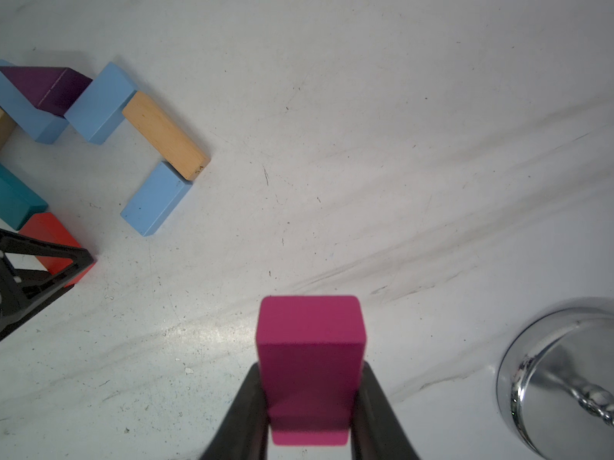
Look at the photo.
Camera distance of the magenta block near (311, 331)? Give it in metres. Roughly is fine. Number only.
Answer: 0.07
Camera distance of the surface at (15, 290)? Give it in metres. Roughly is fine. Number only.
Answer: 0.17
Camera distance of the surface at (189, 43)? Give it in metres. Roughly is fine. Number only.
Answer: 0.23
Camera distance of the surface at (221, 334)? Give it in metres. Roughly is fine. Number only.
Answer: 0.26
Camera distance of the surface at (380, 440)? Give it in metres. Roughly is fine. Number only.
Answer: 0.06
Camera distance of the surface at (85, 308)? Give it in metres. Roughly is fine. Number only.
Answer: 0.26
